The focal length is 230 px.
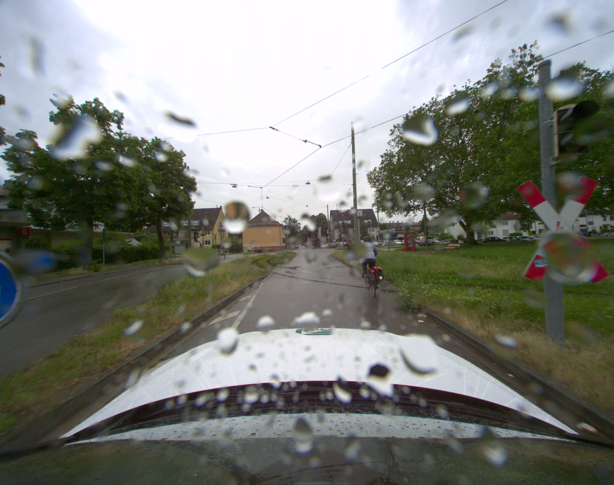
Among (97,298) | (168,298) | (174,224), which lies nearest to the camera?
(97,298)

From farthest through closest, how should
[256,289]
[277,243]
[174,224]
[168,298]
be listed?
[277,243], [174,224], [256,289], [168,298]

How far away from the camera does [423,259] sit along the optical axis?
936cm

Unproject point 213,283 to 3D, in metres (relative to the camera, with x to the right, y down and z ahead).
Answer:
(-3.08, 1.33, 7.24)

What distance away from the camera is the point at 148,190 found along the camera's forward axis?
16959 millimetres

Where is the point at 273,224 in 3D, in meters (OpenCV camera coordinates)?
(-9.98, -4.34, 60.64)

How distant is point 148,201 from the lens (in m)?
19.4

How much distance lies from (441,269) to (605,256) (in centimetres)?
643

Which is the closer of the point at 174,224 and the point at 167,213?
the point at 167,213

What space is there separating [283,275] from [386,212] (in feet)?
73.2

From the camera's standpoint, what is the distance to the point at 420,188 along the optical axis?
29201mm

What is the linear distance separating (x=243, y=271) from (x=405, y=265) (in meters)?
6.62

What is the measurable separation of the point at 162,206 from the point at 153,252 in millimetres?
9486

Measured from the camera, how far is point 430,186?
79.1 ft

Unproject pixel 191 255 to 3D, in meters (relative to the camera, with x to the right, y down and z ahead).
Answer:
(-14.07, 1.67, 26.99)

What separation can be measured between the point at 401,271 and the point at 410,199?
20092 millimetres

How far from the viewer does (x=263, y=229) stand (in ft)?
198

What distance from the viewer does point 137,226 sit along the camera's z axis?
21580 mm

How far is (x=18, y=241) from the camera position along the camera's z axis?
16316 mm

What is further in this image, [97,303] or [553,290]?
[553,290]

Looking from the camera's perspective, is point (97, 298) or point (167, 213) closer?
point (97, 298)

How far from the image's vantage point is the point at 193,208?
23766mm

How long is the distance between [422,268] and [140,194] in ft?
71.5
